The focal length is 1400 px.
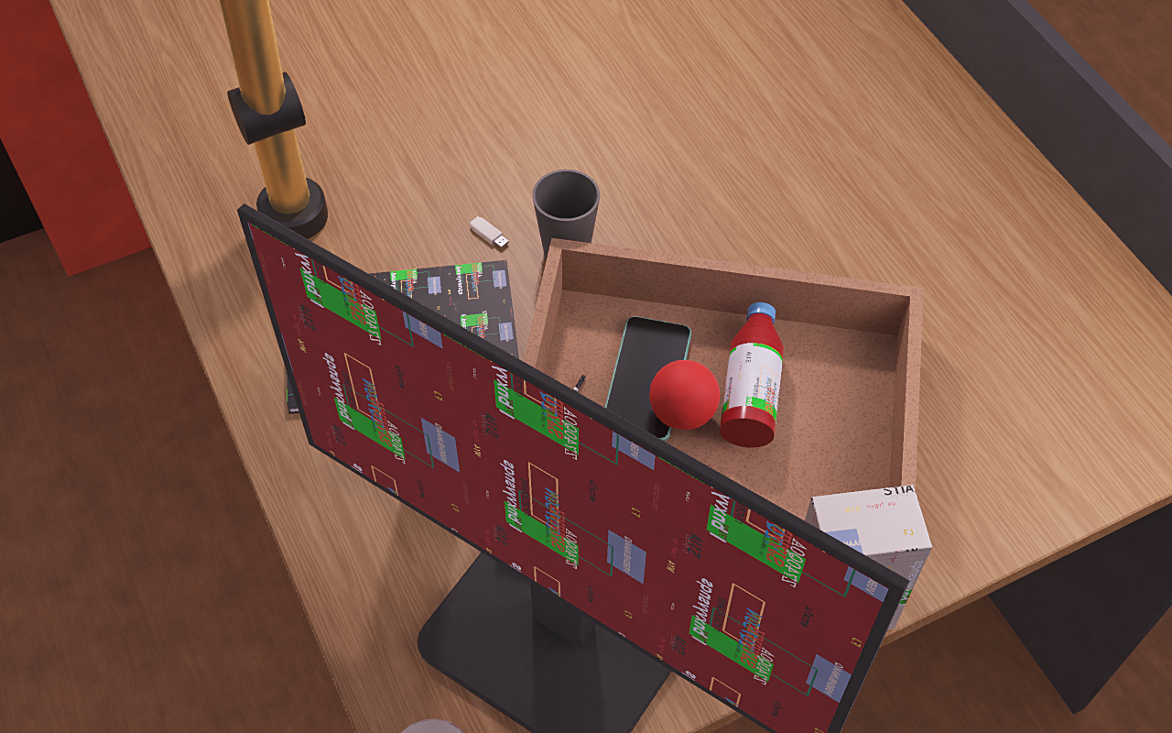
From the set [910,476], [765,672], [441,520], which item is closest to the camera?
[765,672]

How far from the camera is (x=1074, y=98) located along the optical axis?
62.89 inches

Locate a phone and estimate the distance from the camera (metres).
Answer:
[641,368], 1.499 metres

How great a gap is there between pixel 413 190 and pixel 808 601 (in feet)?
2.830

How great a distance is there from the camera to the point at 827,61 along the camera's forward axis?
1777mm

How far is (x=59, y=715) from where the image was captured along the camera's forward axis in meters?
2.134

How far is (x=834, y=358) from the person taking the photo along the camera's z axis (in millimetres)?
1518

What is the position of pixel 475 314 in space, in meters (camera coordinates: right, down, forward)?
(-0.121, -0.057, 1.539)

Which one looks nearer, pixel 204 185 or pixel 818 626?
pixel 818 626

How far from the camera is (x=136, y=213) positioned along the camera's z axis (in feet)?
8.390

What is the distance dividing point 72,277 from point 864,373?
5.490ft

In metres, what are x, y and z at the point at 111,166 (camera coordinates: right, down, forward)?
(-0.828, -0.349, 2.444)

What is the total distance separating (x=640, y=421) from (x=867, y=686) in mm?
912

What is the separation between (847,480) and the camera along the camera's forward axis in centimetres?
143.4

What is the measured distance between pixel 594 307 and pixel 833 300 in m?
0.261

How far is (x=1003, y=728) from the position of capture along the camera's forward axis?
6.990ft

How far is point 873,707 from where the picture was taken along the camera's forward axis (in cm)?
214.8

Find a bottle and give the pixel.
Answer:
(753, 380)

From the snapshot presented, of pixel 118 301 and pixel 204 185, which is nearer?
pixel 204 185
